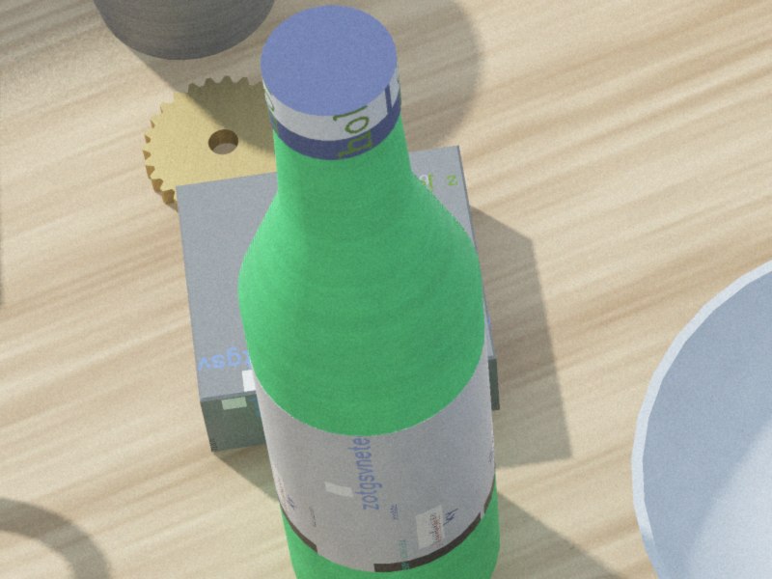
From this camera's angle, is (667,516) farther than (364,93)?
Yes

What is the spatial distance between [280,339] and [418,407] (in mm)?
40

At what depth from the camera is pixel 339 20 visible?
2.189ft

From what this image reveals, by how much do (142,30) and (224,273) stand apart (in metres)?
0.104

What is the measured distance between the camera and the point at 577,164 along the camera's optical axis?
921 mm

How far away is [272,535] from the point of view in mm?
861

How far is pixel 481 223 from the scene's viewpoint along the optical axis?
0.912 meters

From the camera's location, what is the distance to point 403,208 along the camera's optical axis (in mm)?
698

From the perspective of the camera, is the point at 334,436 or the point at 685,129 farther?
the point at 685,129

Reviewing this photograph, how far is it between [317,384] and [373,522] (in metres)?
0.070

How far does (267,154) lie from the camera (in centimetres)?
92.1

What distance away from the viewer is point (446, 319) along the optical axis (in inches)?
28.49

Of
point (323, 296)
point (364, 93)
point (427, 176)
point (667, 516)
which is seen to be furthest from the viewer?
point (427, 176)

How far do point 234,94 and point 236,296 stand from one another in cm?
9.2

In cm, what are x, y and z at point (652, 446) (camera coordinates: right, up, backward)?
(7.4, -4.3, -83.3)

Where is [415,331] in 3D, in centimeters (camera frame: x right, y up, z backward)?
(0.7, -1.0, -71.8)

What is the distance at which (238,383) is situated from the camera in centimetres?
85.2

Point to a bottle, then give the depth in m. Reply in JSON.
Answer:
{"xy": [365, 324], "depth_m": 0.712}
